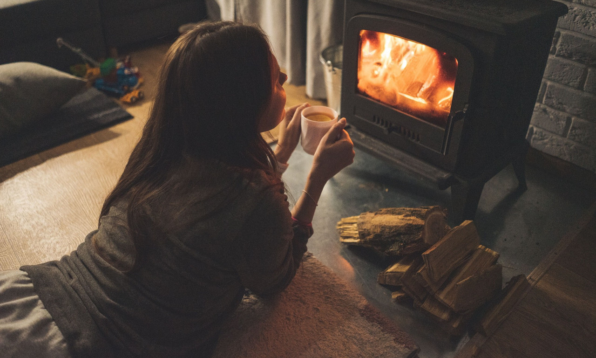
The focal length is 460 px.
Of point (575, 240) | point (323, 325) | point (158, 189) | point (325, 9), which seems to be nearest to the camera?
point (158, 189)

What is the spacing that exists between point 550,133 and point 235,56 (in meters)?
1.42

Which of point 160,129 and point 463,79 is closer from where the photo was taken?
point 160,129

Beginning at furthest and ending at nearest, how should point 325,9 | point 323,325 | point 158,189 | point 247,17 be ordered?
point 247,17 > point 325,9 > point 323,325 > point 158,189

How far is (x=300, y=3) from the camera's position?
234cm

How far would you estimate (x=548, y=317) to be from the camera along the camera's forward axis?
125 centimetres

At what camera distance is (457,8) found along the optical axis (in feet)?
4.15

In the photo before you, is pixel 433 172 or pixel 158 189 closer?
pixel 158 189

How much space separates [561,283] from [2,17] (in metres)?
2.65

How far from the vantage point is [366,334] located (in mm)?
1190

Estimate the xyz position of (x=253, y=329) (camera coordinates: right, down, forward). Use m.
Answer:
(-0.12, 0.40, 1.21)

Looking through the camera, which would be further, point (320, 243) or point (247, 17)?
point (247, 17)

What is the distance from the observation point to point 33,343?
812 mm

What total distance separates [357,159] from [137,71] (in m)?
1.41

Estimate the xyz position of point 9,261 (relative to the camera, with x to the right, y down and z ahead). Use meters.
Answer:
(-0.91, 0.26, 1.44)

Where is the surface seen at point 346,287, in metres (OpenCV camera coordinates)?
(0.14, 0.31, 1.33)

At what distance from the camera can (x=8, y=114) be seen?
197 cm

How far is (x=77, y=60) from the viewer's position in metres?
2.61

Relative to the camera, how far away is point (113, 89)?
246 cm

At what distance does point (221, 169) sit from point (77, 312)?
0.39 m

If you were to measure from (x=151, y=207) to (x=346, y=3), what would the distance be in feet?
3.40

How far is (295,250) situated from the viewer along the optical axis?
1.11 m

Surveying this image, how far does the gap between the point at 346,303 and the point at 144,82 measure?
1904mm
